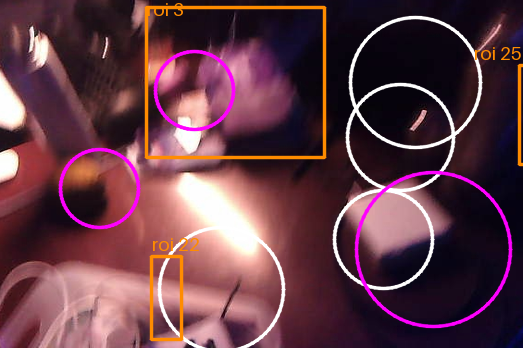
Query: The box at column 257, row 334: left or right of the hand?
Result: right
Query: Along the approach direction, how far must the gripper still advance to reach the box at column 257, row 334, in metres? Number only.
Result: 0.159
